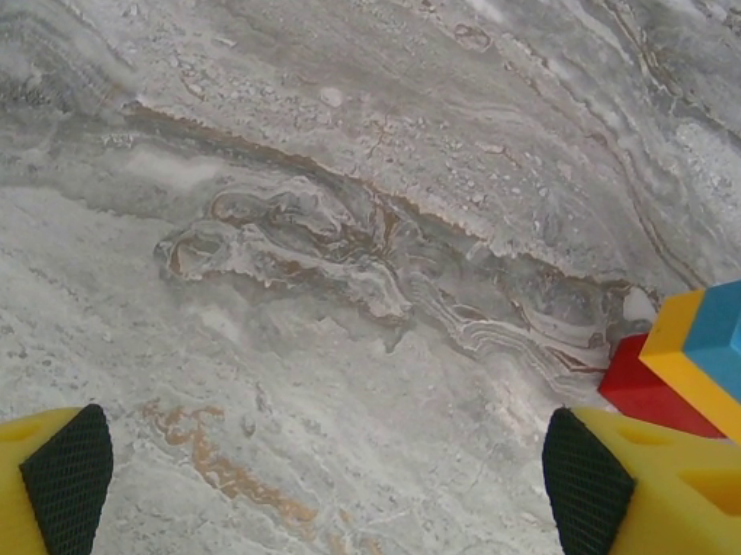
The blue brick: left or right of the hand?
right
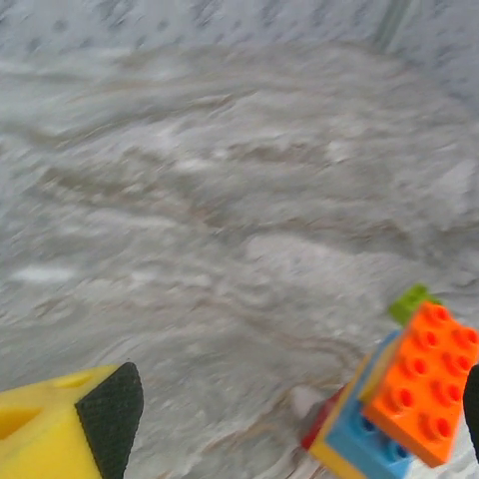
The orange brick near (414, 404): left or right of the hand?
right
